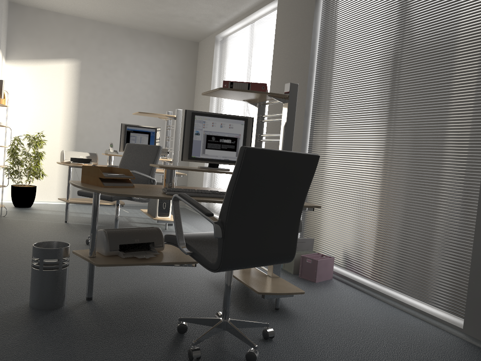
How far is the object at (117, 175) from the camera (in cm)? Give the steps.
Opposite edges: (107, 175), (125, 175)
Physical size: about 12.0 cm
Apparent size = 125 - 107 = 18 px
Focal length: about 420 px
Depth = focal length * physical size / apparent size = 420 * 12.0 / 18 = 280.0 cm
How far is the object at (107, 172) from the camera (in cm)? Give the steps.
Opposite edges: (81, 171), (132, 174)
Physical size: about 34.3 cm
Apparent size = sqrt((132 - 81)^2 + (174 - 171)^2) = 51 px
Depth = focal length * physical size / apparent size = 420 * 34.3 / 51 = 282.5 cm
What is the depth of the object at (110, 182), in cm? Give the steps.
Opposite edges: (81, 180), (133, 183)
Physical size: about 35.4 cm
Apparent size = sqrt((133 - 81)^2 + (183 - 180)^2) = 52 px
Depth = focal length * physical size / apparent size = 420 * 35.4 / 52 = 285.9 cm
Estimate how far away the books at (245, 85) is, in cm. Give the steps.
Opposite edges: (222, 84), (267, 87)
Physical size: about 33.8 cm
Apparent size = sqrt((267 - 222)^2 + (87 - 84)^2) = 45 px
Depth = focal length * physical size / apparent size = 420 * 33.8 / 45 = 315.5 cm
